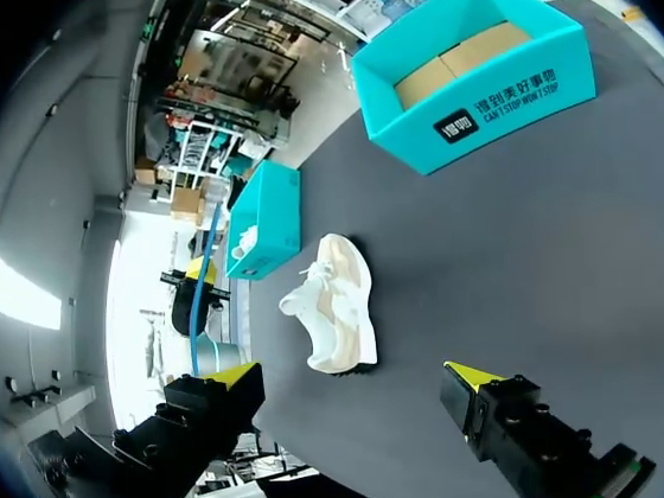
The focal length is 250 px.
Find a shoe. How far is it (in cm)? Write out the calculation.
Location: (334, 305)
Edges: (279, 308), (367, 301)
Apparent size = √((367 - 279)² + (308 - 301)²) = 88 px
True size ≈ 16.6 cm
Depth = focal length × true size / apparent size = 250 × 16.6 / 88 = 47.2 cm
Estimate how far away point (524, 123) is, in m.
0.26
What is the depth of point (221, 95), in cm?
237.7
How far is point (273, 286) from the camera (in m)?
0.84
